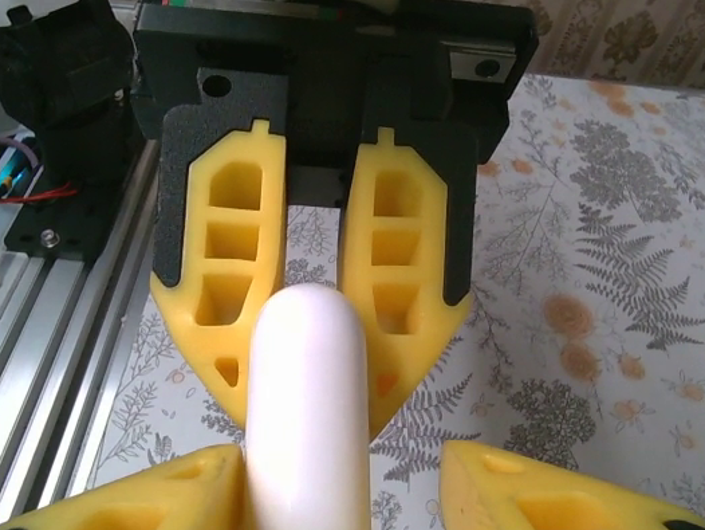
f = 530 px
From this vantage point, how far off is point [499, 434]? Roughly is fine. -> 34 centimeters.
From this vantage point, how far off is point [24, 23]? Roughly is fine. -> 31 centimeters.
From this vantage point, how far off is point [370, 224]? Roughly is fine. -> 11 centimeters.
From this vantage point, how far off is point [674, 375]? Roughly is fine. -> 39 centimeters.
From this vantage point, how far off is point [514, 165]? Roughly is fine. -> 52 centimeters.
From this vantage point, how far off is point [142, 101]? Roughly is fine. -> 13 centimeters.
